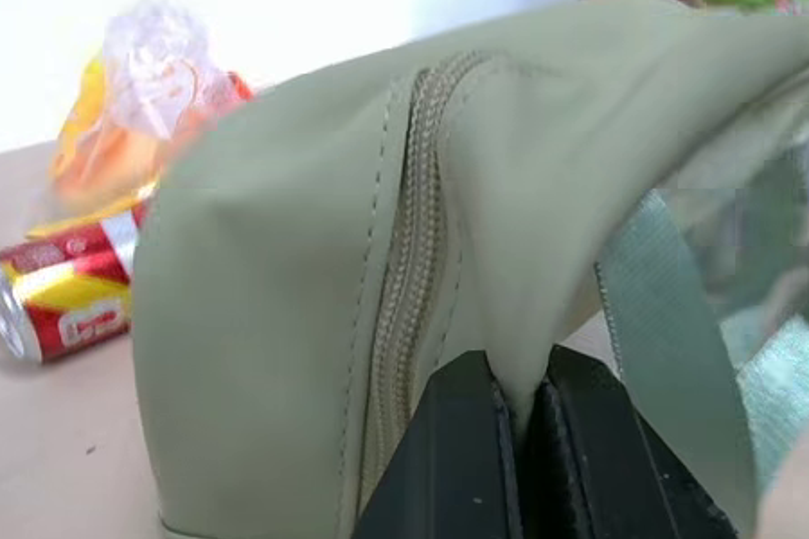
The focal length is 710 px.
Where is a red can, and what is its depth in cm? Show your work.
Position in the image: (58, 288)
Edges: (58, 232), (95, 341)
Size in pixels = sqrt((95 - 58)^2 + (341 - 232)^2) = 115 px
Physical size: about 5.3 cm
Distance from the camera = focal length * physical size / size in pixels = 710 * 5.3 / 115 = 32.7 cm
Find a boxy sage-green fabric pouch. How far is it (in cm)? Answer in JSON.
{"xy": [649, 160], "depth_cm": 9.9}
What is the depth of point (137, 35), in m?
0.365
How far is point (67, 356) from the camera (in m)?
0.339
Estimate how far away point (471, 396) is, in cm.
8.0
